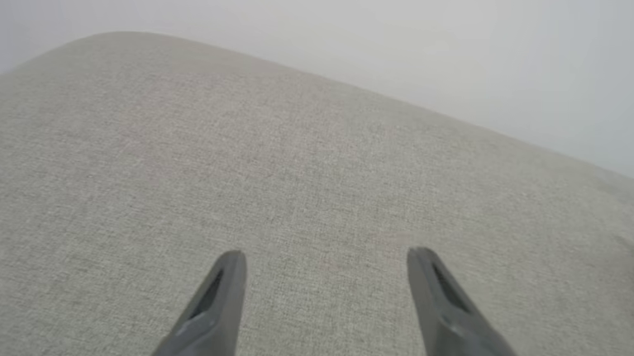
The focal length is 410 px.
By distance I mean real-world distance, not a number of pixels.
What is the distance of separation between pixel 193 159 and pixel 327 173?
9.2cm

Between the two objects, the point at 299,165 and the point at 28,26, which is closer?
the point at 299,165

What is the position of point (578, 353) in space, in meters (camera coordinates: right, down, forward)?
(0.143, 0.096, 0.211)

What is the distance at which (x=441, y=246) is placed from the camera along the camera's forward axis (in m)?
0.253

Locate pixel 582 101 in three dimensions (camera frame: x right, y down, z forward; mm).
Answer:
(406, -119, 610)

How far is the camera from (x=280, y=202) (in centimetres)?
25.7

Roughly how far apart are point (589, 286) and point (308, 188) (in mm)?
193

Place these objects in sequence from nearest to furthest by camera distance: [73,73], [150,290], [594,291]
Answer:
[150,290], [594,291], [73,73]

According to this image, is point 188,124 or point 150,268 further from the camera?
point 188,124

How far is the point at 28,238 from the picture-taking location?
7.92 inches

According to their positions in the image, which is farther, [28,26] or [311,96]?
[28,26]

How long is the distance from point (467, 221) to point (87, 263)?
231 mm

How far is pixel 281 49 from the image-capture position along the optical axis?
24.10 inches

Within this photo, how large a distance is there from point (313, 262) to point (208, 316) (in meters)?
0.150

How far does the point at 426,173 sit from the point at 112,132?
0.232 metres

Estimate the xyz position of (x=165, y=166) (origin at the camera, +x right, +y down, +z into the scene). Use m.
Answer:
(-0.097, -0.008, 0.264)

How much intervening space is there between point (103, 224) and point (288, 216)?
101 mm

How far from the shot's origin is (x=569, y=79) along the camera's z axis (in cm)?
59.4

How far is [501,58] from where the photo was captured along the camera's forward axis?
0.587 m

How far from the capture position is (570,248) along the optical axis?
0.277 m

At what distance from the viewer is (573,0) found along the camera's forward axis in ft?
1.758

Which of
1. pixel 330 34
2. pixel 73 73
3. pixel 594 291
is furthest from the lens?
pixel 330 34

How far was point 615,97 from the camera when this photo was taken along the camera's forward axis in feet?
1.977
